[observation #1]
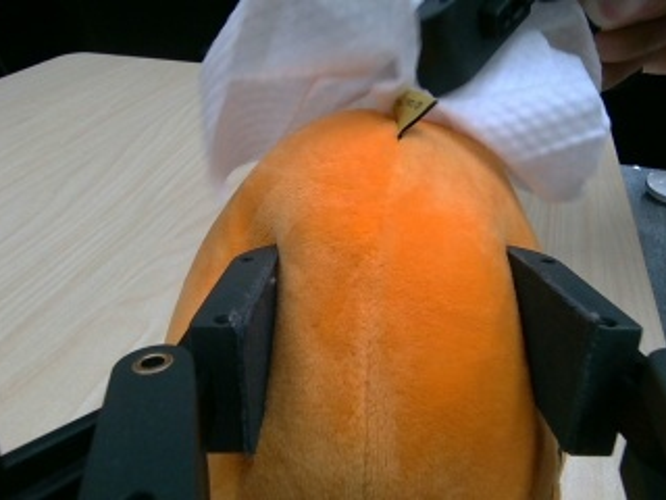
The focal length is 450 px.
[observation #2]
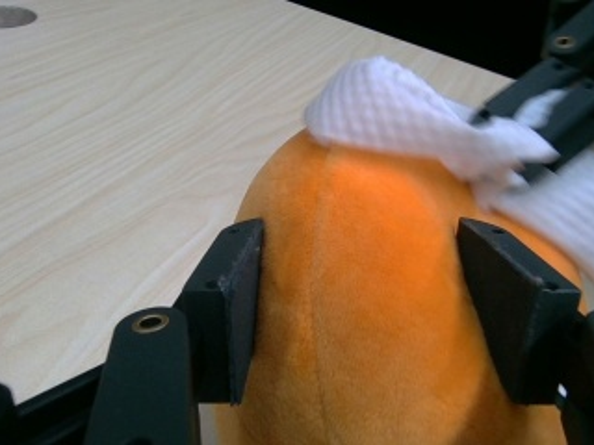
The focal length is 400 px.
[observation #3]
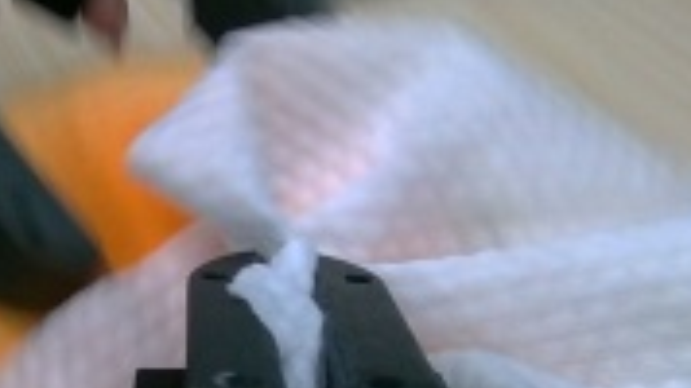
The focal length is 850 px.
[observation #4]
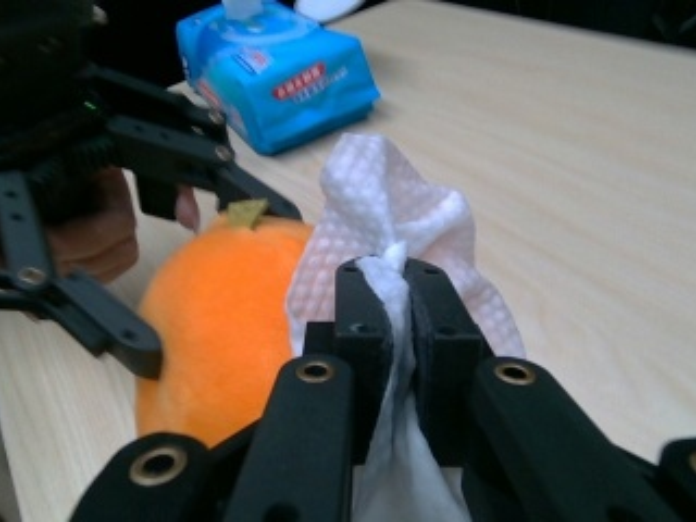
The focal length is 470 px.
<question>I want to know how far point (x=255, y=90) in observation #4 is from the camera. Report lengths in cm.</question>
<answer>Approx. 35.4 cm.</answer>
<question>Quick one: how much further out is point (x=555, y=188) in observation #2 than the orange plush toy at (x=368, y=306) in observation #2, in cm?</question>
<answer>Approx. 4.0 cm.</answer>
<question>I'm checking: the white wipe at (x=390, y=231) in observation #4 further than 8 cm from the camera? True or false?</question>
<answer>True.</answer>
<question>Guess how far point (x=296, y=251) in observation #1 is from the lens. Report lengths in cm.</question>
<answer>Approx. 8.8 cm.</answer>
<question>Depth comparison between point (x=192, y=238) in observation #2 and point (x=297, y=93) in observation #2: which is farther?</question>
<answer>Point (x=297, y=93) in observation #2.</answer>
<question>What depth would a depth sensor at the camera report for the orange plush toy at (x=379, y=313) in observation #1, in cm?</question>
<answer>Approx. 7.7 cm.</answer>
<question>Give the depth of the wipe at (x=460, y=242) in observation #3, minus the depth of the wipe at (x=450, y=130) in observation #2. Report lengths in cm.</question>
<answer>2.3 cm.</answer>
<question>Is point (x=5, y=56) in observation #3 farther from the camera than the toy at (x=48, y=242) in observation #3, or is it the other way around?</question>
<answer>Point (x=5, y=56) in observation #3.</answer>
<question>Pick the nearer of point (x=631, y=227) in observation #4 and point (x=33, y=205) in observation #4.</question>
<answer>Point (x=33, y=205) in observation #4.</answer>
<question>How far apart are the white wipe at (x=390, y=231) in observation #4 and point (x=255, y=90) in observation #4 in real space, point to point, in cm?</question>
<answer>Approx. 27.5 cm.</answer>
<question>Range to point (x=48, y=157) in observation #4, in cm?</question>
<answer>Approx. 17.1 cm.</answer>
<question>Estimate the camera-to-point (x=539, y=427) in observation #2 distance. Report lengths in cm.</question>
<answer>Approx. 7.1 cm.</answer>
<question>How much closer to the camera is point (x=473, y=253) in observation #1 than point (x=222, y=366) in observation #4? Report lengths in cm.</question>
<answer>3.0 cm.</answer>
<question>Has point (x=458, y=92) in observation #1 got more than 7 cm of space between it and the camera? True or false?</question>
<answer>True.</answer>
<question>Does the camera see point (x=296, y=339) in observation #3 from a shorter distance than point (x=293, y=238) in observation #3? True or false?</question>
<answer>True.</answer>
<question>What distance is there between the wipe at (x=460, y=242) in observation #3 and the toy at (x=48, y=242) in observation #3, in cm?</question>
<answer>Approx. 6.5 cm.</answer>
